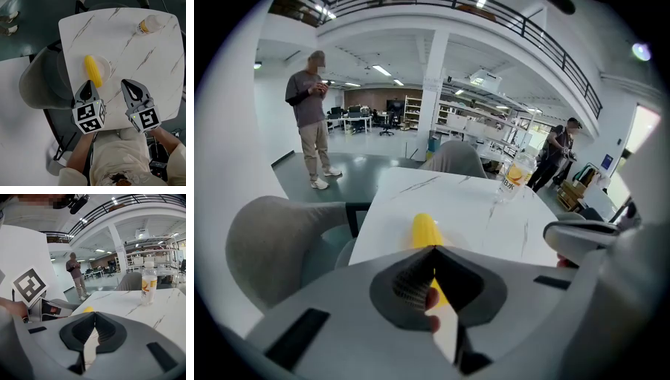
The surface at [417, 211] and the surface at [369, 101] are 6.64 m apart.
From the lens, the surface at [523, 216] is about 0.30 m away.
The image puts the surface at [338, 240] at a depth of 0.76 m.
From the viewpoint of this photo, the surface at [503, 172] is 2.55 m away.
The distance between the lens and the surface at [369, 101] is 4.24 m.
